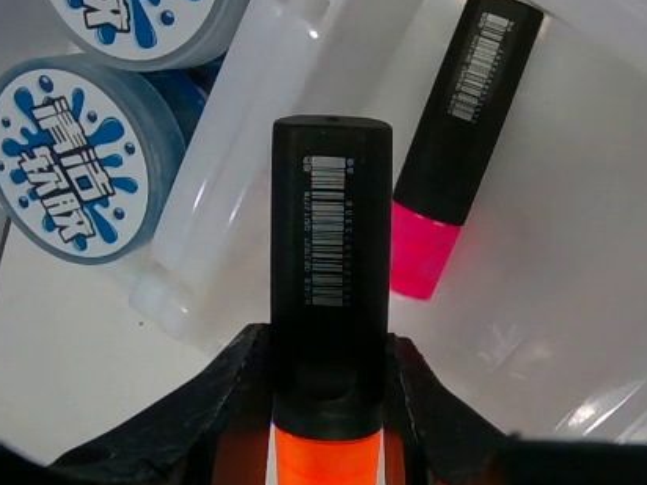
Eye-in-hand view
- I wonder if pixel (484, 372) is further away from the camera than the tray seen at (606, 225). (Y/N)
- Y
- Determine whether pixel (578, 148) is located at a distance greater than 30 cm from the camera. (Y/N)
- N
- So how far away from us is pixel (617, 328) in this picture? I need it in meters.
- 0.217 m
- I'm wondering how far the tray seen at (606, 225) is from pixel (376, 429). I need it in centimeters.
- 11.8 cm
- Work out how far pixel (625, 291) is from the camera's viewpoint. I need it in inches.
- 8.3 in
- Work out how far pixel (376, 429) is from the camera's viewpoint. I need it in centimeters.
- 14.2 cm
